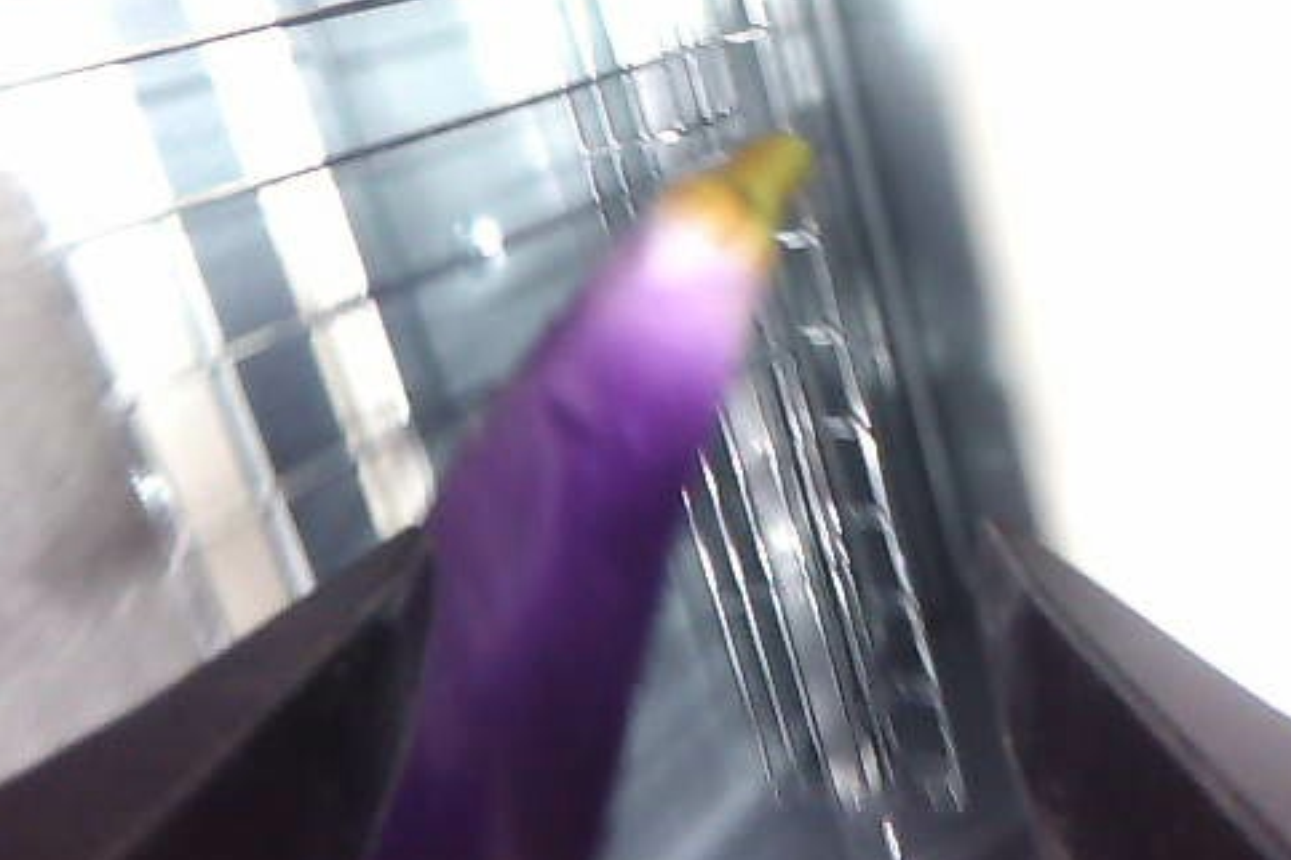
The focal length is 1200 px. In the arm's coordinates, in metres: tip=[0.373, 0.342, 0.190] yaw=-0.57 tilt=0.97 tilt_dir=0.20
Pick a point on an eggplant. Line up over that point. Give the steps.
Eggplant: pixel (589, 522)
Spot straight below the gripper: (81, 557)
Offset right in the image ≈ 0.029 m
Offset up in the image ≈ 0.005 m
Image right, in the arm's axes = (cos(yaw), sin(yaw)) = (cos(-0.57), sin(-0.57)) = (0.842, -0.540)
Image up, in the arm's axes = (-sin(yaw), cos(yaw)) = (0.540, 0.842)
Move = offset right × image right + offset up × image up = 0.029 × (0.842, -0.540) + 0.005 × (0.540, 0.842) = (0.027, -0.011) m
Goal = tip + move = (0.373, 0.342) + (0.027, -0.011) = (0.400, 0.331) m
Distance to move = √(0.027² + (-0.011)²) = 0.029 m
Lined up already (within 0.02 m)? 0.029 ≥ 0.02, so no
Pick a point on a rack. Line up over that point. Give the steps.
Rack: pixel (843, 522)
Spot straight below the gripper: (81, 557)
Offset right in the image ≈ 0.176 m
Offset up in the image ≈ 0.012 m
Image right, in the arm's axes = (cos(yaw), sin(yaw)) = (cos(-0.57), sin(-0.57)) = (0.842, -0.540)
Image up, in the arm's axes = (-sin(yaw), cos(yaw)) = (0.540, 0.842)
Move = offset right × image right + offset up × image up = 0.176 × (0.842, -0.540) + 0.012 × (0.540, 0.842) = (0.155, -0.085) m
Goal = tip + move = (0.373, 0.342) + (0.155, -0.085) = (0.528, 0.257) m
Distance to move = √(0.155² + (-0.085)²) = 0.177 m
Lined up already (within 0.02 m)? 0.177 ≥ 0.02, so no
